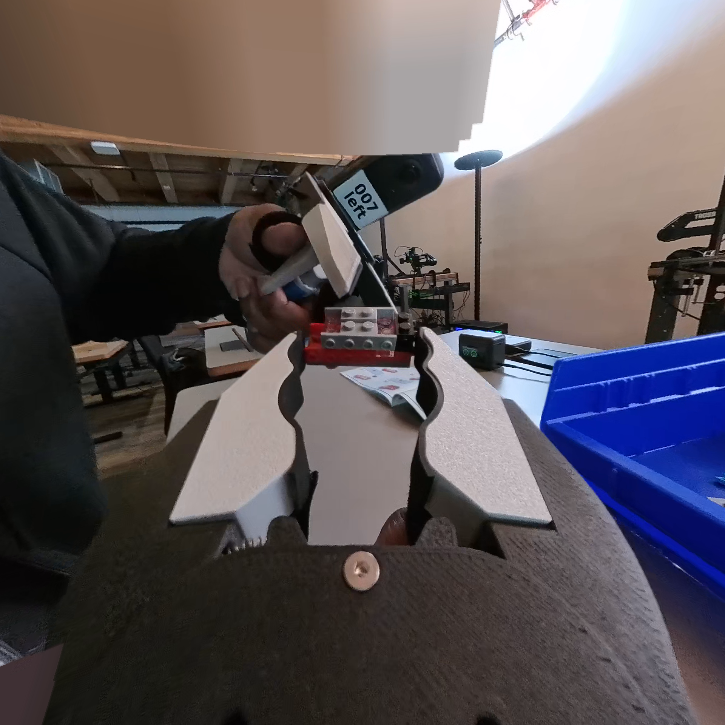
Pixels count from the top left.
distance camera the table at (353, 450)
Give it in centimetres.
about 33 cm
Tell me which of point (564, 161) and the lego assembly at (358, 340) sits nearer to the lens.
the lego assembly at (358, 340)
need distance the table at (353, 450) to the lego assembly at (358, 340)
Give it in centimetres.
about 23 cm
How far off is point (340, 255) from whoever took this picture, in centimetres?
about 14 cm
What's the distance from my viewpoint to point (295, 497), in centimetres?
about 7 cm
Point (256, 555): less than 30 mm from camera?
no
